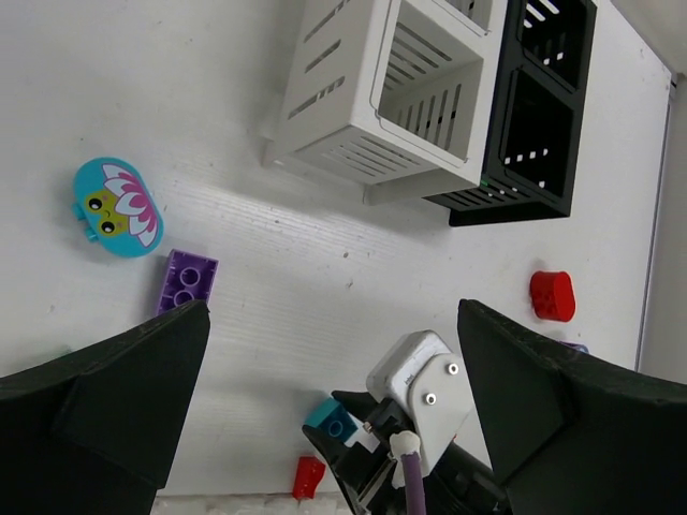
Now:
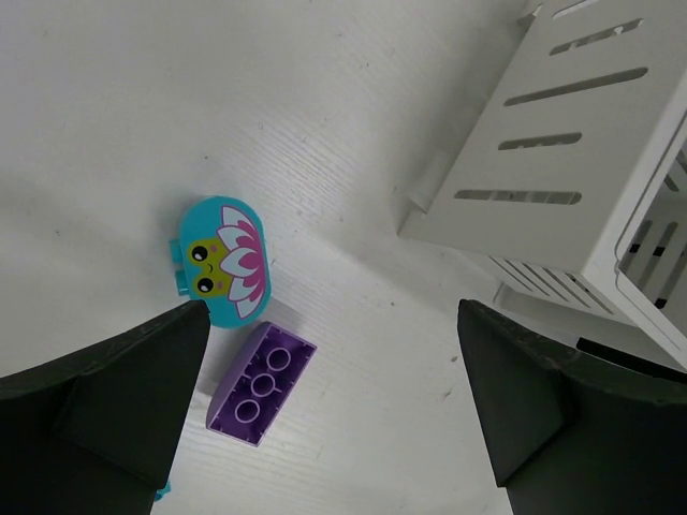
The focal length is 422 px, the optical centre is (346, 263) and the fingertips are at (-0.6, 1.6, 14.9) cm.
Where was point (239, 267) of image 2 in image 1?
[130, 208]
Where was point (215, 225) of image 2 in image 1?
[101, 180]
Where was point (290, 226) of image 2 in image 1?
[170, 178]
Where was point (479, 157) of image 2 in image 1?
[296, 84]
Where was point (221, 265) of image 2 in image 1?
[116, 209]
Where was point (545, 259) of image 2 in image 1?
[333, 126]
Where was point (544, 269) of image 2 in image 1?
[352, 143]
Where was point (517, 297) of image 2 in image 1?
[377, 190]
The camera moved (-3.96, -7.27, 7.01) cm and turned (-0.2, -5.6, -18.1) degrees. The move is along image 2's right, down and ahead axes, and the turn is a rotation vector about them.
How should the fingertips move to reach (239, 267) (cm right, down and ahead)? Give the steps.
Match in image 1: (130, 208)
Lens distortion: small
With the camera's turn undone = (130, 208) rotated by (0.2, 5.6, 18.1) degrees = (205, 153)
Disparity in y = 153 − 267 = -114 px
Pixels from centre = 153 − 263 = -110 px
Depth = (focal length × move down − pixels from centre × move ahead) / disparity = (422 × (-7.27) − (-110) × 7.01) / (-114) = (-3067.94 − (-771.1)) / (-114) = -2296.84 / (-114) = 20.1 cm
Right of the camera = (x − centre x) × depth / focal length = (239 − 346) × 20.1 / 422 = -5.1 cm
Down from the camera = (y − centre y) × depth / focal length = (267 − 263) × 20.1 / 422 = 0.2 cm
From the fingertips = (right, down, depth) − fingertips = (-5.1, 0.2, 20.1) − (-0.6, 1.6, 14.9) = (-4.5, -1.4, 5.2) cm
Is that point where the fingertips would close? no
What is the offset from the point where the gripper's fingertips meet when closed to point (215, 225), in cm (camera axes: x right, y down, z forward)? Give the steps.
Match in image 1: (101, 180)
Lens distortion: small
With the camera's turn undone = (101, 180) rotated by (0.2, 5.6, 18.1) degrees = (188, 120)
Disparity in y = 120 − 225 = -105 px
Pixels from centre = 120 − 263 = -143 px
Depth = (focal length × move down − pixels from centre × move ahead) / disparity = (422 × (-7.27) − (-143) × 7.01) / (-105) = (-3067.94 − (-1002.43)) / (-105) = -2065.51 / (-105) = 19.7 cm
Right of the camera = (x − centre x) × depth / focal length = (215 − 346) × 19.7 / 422 = -6.1 cm
Down from the camera = (y − centre y) × depth / focal length = (225 − 263) × 19.7 / 422 = -1.8 cm
From the fingertips = (right, down, depth) − fingertips = (-6.1, -1.8, 19.7) − (-0.6, 1.6, 14.9) = (-5.5, -3.4, 4.8) cm
Is that point where the fingertips would close? no
